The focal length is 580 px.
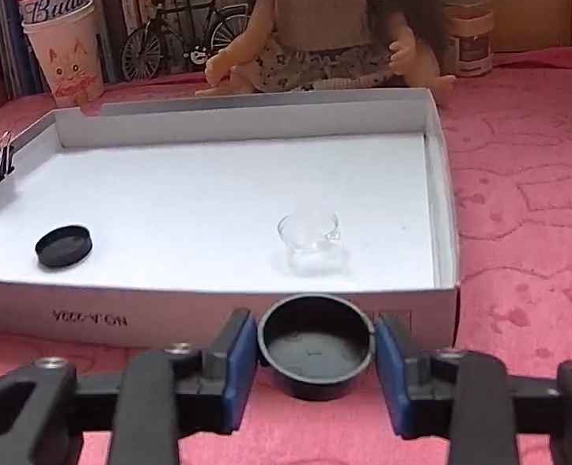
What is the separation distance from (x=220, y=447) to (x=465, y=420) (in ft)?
0.50

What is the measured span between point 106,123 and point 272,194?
0.18 m

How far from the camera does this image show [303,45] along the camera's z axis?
509mm

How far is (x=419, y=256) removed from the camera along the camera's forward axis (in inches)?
11.44

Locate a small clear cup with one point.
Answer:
(308, 232)

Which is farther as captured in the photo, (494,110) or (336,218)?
(494,110)

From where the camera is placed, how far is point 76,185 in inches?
15.96

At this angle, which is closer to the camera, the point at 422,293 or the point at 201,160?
the point at 422,293

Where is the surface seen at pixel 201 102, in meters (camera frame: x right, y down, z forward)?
(-0.065, -0.098, 0.438)

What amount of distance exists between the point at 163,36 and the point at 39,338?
16.85 inches

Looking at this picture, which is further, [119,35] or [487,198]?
[119,35]

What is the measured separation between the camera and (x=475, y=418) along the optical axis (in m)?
0.07

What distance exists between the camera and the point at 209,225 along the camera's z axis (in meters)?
0.34

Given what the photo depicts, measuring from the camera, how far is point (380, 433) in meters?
0.20

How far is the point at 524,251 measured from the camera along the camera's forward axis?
28.4 centimetres

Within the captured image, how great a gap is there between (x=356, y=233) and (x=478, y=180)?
0.308 feet

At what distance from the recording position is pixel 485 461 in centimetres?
6.5

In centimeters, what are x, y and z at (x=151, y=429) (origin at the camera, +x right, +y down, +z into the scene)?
(-1.8, 2.6, 7.4)

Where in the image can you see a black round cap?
(315, 348)
